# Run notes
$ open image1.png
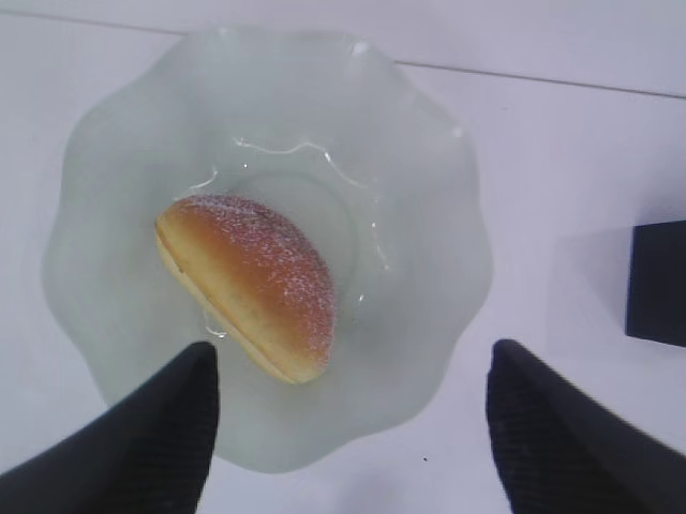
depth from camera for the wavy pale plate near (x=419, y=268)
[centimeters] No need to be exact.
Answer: 30 cm
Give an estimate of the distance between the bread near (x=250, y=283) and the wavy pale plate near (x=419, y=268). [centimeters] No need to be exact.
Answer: 10 cm
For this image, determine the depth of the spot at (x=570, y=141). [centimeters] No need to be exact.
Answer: 34 cm
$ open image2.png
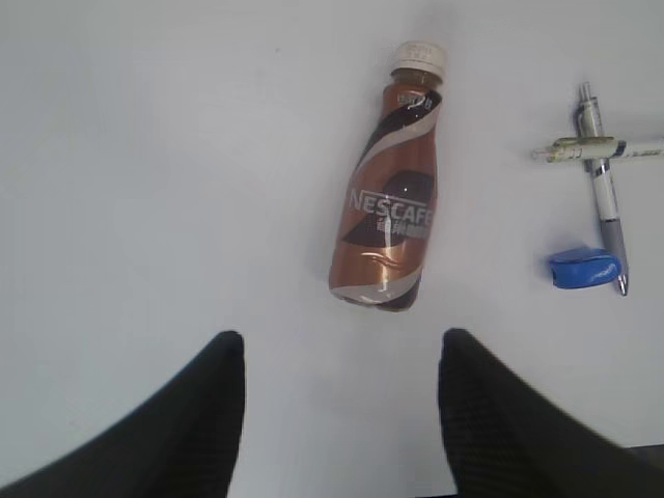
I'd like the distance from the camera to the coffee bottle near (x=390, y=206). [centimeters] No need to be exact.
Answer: 30 cm
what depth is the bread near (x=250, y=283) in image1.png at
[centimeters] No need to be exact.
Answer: 25 cm
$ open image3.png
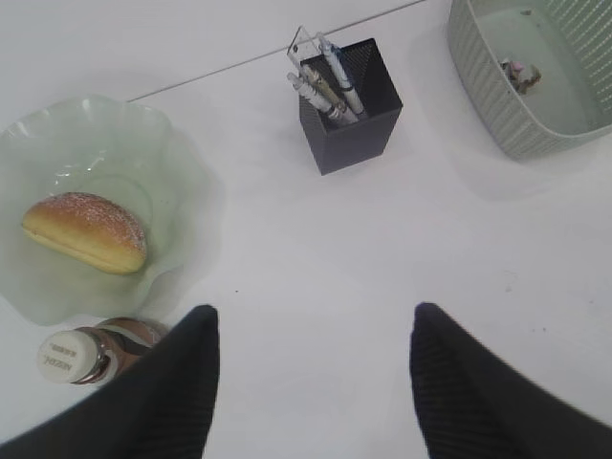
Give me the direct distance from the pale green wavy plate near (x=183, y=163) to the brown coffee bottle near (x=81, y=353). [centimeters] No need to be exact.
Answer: 22 cm
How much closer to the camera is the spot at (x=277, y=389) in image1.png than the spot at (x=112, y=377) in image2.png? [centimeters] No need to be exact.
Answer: 7 cm
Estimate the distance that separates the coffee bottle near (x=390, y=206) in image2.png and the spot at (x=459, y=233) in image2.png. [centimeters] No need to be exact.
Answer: 8 cm
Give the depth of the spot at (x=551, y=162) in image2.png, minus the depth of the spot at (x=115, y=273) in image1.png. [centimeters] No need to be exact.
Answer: 7 cm
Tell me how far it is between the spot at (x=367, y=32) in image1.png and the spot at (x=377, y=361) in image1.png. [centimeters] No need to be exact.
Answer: 20 cm
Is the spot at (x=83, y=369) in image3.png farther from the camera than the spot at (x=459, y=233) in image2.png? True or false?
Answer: False
